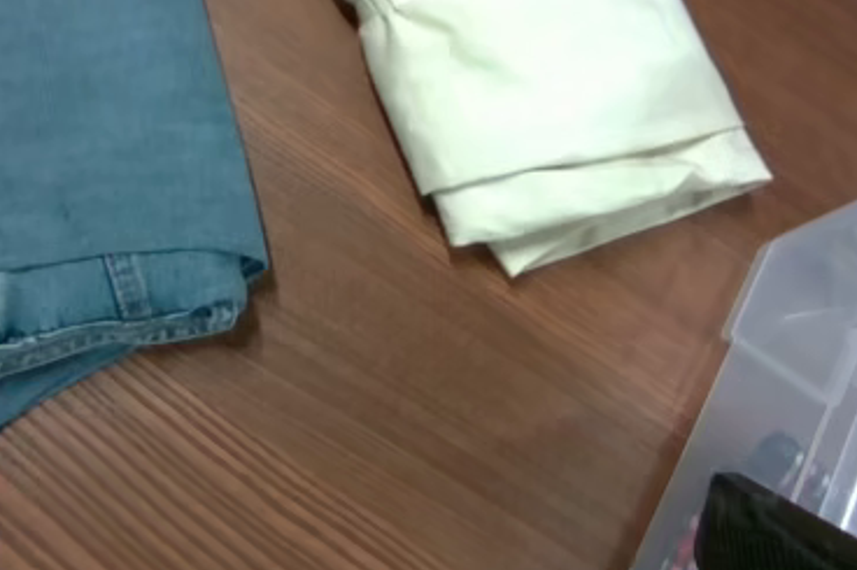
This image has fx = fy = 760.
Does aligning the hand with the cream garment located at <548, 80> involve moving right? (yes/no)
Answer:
Yes
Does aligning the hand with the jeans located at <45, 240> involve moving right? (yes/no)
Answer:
No
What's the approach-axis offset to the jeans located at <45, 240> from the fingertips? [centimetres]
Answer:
Along where the gripper points, the separation between its tips and the jeans located at <45, 240> is 20.4 cm.
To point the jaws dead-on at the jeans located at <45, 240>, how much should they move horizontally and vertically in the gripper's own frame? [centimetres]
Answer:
The alignment correction needed for the jeans located at <45, 240> in gripper coordinates is 11.8 cm left and 6.1 cm down.
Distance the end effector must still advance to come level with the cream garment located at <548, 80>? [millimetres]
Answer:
Depth-wise, along the approach, the cream garment located at <548, 80> lies in front of the fingers by 294 mm.
